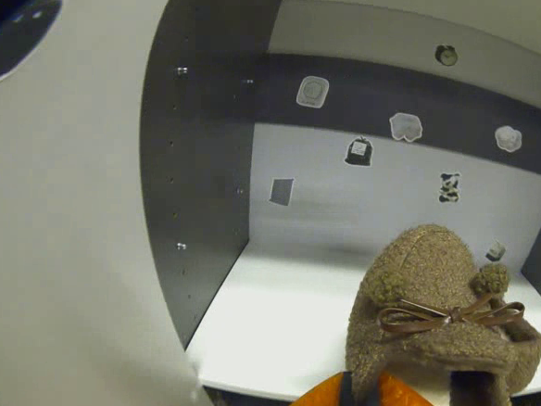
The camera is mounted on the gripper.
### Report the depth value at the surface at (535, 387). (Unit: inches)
The depth of the surface at (535, 387) is 7.3 inches.

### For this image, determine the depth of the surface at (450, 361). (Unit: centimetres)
Seen from the camera, the surface at (450, 361) lies at a depth of 8.7 centimetres.

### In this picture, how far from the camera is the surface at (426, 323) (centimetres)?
The z-distance from the camera to the surface at (426, 323) is 10.6 centimetres.

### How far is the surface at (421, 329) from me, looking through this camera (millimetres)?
In this image, the depth of the surface at (421, 329) is roughly 104 millimetres.

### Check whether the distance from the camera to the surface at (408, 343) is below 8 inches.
Yes.

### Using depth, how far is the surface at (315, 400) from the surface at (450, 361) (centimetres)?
The surface at (315, 400) and the surface at (450, 361) sit about 6.0 centimetres from each other.

